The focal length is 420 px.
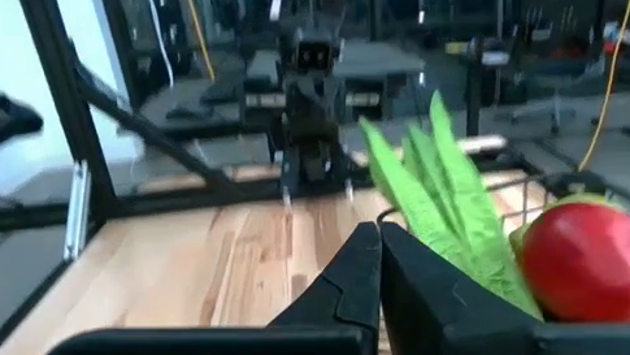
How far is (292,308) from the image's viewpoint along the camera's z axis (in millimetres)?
63

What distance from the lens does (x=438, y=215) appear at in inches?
12.72

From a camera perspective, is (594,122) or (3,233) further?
(594,122)

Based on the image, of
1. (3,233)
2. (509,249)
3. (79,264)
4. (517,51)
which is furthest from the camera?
(517,51)

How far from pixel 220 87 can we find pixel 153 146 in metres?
0.57

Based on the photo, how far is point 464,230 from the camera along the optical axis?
1.000 ft

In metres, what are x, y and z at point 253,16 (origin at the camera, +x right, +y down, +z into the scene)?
(-0.505, -1.350, 3.516)

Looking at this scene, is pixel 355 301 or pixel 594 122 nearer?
pixel 355 301

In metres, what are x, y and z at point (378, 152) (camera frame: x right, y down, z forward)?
(0.061, -0.023, 0.394)

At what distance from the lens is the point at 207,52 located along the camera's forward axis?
11.902 ft

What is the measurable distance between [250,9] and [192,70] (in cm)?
72.0

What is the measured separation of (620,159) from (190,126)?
2.71 m

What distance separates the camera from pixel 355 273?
7.5cm

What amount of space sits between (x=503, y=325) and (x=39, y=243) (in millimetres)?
763

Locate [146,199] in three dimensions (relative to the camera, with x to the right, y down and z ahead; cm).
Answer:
(-28.8, 3.7, 74.2)

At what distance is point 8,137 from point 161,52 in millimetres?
3029

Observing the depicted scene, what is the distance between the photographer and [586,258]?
229 millimetres

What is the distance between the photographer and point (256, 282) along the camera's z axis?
20.29 inches

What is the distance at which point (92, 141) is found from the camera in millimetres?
673

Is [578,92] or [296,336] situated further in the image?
[578,92]

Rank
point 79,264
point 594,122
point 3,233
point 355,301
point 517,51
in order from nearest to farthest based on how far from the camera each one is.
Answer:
point 355,301
point 79,264
point 3,233
point 517,51
point 594,122

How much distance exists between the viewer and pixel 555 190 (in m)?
0.61

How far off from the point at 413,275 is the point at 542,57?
2428 millimetres
